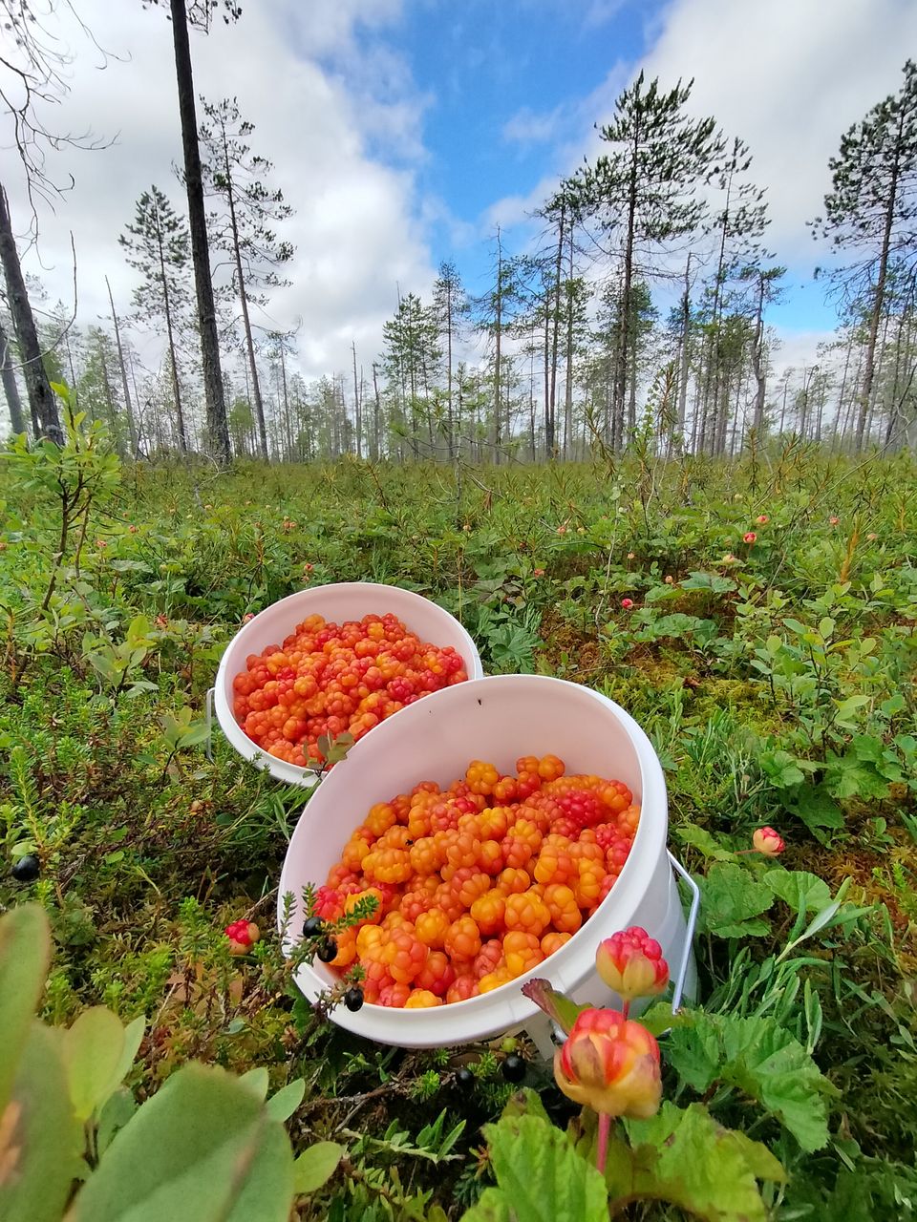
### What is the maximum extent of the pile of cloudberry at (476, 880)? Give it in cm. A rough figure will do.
19

